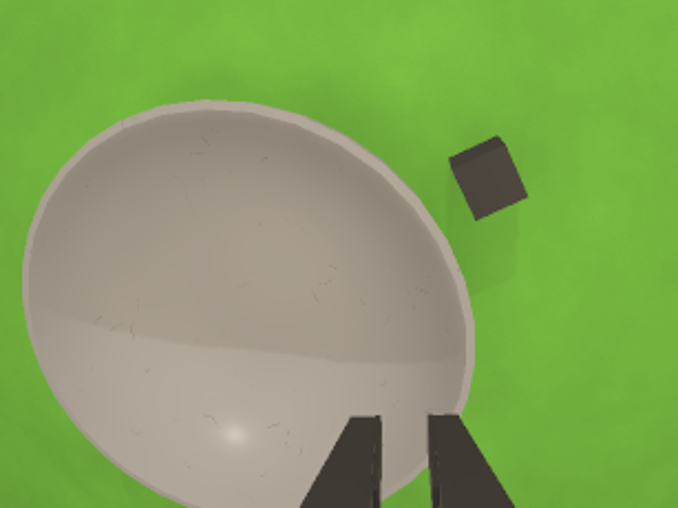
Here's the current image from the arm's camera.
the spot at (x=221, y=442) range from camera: 26.4 centimeters.
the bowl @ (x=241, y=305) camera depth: 26.8 centimeters.
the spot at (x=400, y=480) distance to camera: 21.8 centimeters.
